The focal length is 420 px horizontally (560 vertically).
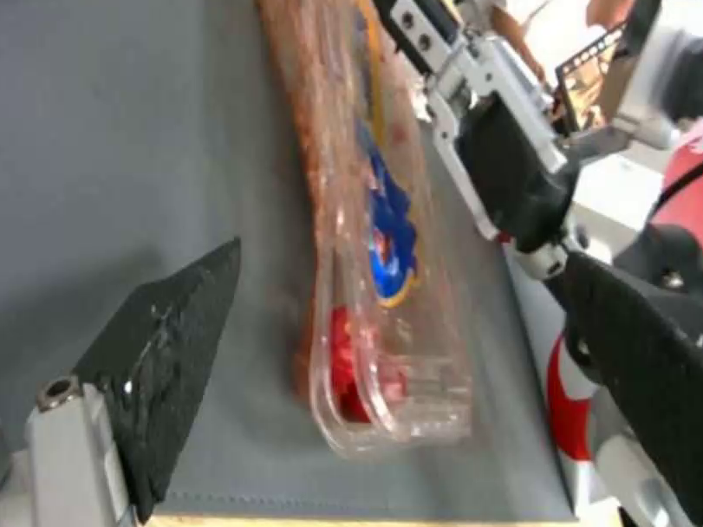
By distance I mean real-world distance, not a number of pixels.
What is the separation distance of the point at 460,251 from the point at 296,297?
0.655ft

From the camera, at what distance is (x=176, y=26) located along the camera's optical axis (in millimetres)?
164

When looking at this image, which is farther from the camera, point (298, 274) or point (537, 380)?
point (537, 380)

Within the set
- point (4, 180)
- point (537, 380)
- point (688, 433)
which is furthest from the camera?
point (537, 380)

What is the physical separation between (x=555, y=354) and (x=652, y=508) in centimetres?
21.9

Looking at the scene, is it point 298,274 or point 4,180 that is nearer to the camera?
point 4,180

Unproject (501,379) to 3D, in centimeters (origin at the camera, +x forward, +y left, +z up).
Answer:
(32.0, -11.6, -6.7)

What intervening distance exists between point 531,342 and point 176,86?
37.0 centimetres

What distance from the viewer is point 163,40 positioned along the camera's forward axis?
0.513 ft

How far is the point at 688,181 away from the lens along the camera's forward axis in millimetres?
330

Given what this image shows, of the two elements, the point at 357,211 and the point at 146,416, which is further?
the point at 357,211

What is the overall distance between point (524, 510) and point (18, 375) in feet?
0.966

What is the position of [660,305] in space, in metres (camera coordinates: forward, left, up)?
(0.088, -0.067, -0.007)

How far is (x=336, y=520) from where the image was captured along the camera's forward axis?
0.492ft

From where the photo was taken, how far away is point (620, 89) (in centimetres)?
15.7

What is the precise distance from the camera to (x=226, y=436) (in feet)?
0.419

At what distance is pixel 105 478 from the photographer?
0.223 ft

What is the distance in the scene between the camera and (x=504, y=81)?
163mm

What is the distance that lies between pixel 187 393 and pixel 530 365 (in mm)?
364

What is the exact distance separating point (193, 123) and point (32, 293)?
7.2cm

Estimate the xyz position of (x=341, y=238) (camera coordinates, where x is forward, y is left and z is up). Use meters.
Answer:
(0.143, 0.003, 0.006)

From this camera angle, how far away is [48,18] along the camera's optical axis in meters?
0.124

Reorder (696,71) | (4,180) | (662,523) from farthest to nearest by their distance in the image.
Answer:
(662,523)
(696,71)
(4,180)
